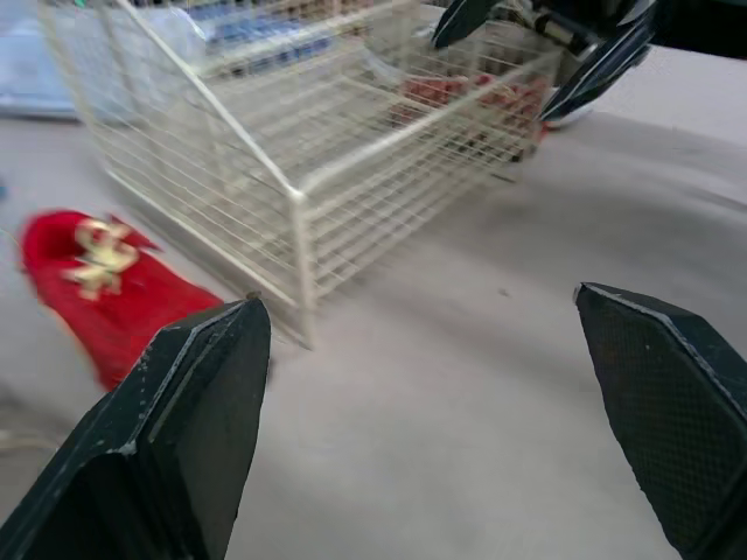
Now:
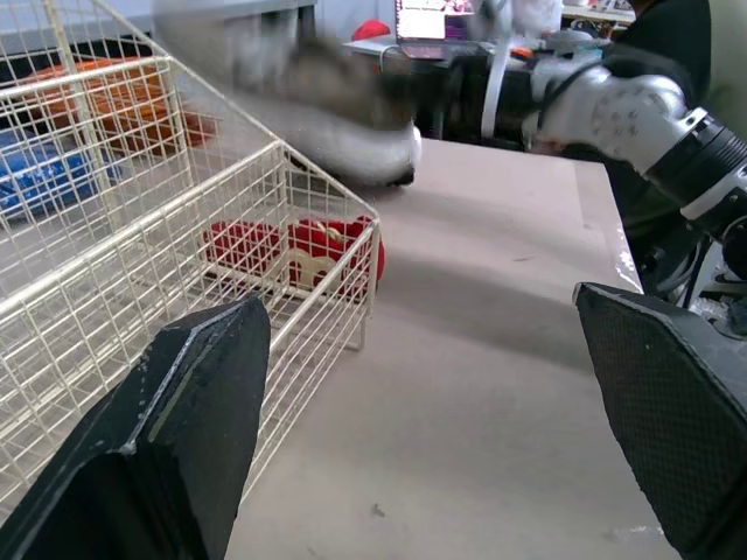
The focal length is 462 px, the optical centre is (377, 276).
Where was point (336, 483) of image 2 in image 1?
[462, 260]
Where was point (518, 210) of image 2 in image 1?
[685, 109]
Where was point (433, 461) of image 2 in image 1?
[545, 264]
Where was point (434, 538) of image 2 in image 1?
[534, 307]
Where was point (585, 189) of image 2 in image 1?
out of view
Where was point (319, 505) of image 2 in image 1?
[446, 269]
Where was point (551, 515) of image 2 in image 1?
hidden
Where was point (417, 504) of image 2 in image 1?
[524, 286]
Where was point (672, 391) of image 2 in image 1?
on the gripper
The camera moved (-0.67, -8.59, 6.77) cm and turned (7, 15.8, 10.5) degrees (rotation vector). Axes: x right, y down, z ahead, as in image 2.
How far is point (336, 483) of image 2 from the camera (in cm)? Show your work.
Same point in image 1: (462, 260)
Lens distortion: small
Corrected for the turn = (462, 260) rotated by (-7, -15.8, -10.5) degrees = (335, 313)
Shift in y = 313 − 483 = -170 px
Pixels from centre = 313 − 276 = 37 px
Depth = (focal length × move down − pixels from centre × move ahead) ÷ shift = (462 × (-8.59) − 37 × 6.77) ÷ (-170) = (-3968.58 − 250.49) ÷ (-170) = -4219.07 ÷ (-170) = 24.8 cm
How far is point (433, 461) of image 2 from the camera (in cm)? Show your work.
Same point in image 1: (545, 264)
Lens distortion: small
Corrected for the turn = (545, 264) rotated by (-7, -15.8, -10.5) degrees = (412, 302)
Shift in y = 302 − 461 = -159 px
Pixels from centre = 302 − 276 = 26 px
Depth = (focal length × move down − pixels from centre × move ahead) ÷ shift = (462 × (-8.59) − 26 × 6.77) ÷ (-159) = (-3968.58 − 176.02) ÷ (-159) = -4144.6 ÷ (-159) = 26.1 cm
